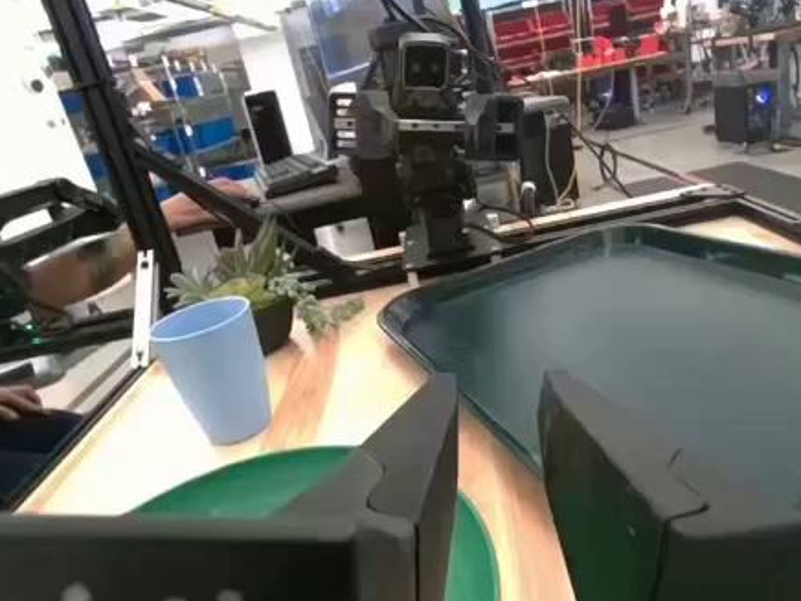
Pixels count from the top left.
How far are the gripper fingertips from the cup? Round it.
38 centimetres

